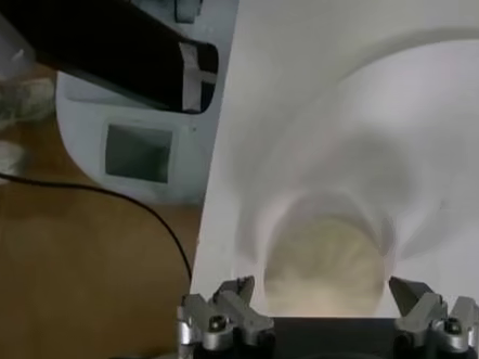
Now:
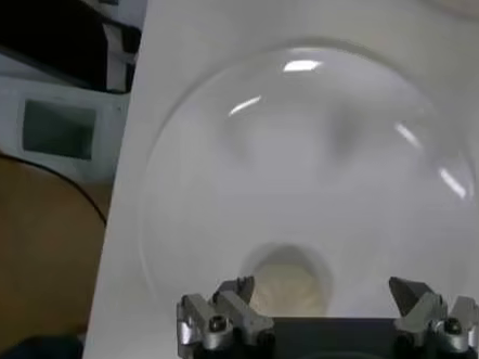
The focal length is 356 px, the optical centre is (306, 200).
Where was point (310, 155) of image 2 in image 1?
[457, 190]
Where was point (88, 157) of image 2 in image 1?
[164, 180]
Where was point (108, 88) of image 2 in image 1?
[184, 108]
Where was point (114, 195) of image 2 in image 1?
[201, 244]
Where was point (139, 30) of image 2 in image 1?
[215, 48]
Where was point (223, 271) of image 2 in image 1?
hidden
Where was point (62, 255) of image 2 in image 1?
[140, 275]
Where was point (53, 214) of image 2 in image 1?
[132, 234]
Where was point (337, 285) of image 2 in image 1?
out of view
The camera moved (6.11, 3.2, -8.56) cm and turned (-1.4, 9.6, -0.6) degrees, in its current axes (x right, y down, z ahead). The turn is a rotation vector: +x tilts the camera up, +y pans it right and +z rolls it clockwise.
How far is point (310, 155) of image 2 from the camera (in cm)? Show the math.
Same point in image 1: (457, 190)
Lens distortion: small
With the camera's turn undone = (457, 190) rotated by (1.4, -9.6, 0.6) degrees = (391, 183)
Disparity in x = 391 - 310 = 81 px
Pixels from centre = 391 - 306 = 85 px
Depth = (focal length * move right - pixels from centre * move ahead) / disparity = (356 * 6.11 - 85 * (-8.56)) / 81 = (2175.16 - (-727.6)) / 81 = 2902.76 / 81 = 35.8 cm
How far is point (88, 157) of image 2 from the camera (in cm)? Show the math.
Same point in image 1: (164, 180)
Lens distortion: small
With the camera's turn undone = (164, 180) rotated by (1.4, -9.6, 0.6) degrees = (89, 167)
Disparity in y = 167 - 157 = 10 px
Pixels from centre = 167 - 200 = -33 px
Depth = (focal length * move down - pixels from centre * move ahead) / disparity = (356 * 3.2 - (-33) * (-8.56)) / 10 = (1139.2 - 282.48) / 10 = 856.72 / 10 = 85.7 cm
